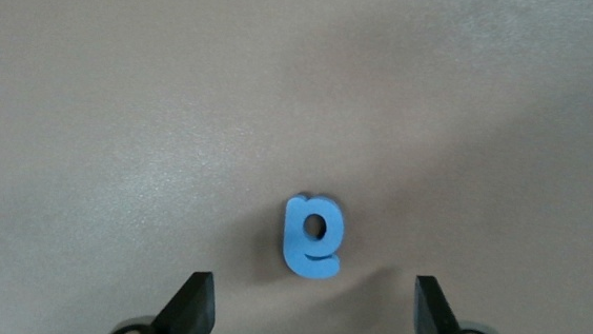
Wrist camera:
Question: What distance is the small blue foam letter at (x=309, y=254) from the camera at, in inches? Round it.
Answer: Seen from the camera, the small blue foam letter at (x=309, y=254) lies at a depth of 7 inches.

